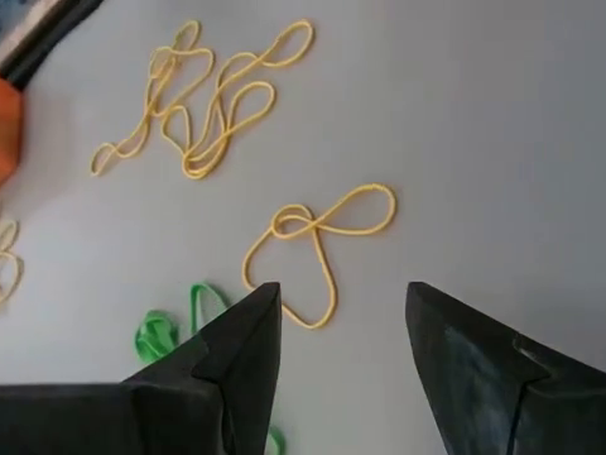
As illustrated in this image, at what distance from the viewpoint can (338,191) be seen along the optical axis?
0.713 ft

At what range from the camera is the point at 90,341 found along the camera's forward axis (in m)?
0.298

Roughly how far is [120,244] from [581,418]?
0.317 meters

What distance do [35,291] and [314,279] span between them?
0.958 ft

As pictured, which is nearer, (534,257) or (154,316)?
(534,257)

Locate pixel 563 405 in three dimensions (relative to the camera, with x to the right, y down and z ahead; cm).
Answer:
(3.2, 2.2, 4.9)

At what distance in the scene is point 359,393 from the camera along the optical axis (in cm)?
18.0

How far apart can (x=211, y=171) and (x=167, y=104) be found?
9.5cm

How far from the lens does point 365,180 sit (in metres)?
0.211

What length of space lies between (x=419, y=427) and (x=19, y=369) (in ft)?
1.114

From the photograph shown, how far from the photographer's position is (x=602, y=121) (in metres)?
0.159

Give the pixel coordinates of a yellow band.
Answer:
(321, 247)

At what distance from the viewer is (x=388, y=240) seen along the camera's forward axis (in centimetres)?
19.3

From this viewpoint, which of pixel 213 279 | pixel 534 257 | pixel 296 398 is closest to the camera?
pixel 534 257

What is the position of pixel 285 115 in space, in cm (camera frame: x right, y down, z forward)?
(-1.1, -7.0, 25.6)

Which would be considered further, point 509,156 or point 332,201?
point 332,201

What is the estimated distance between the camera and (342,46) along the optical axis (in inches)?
9.69

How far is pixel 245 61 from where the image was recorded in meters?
0.294
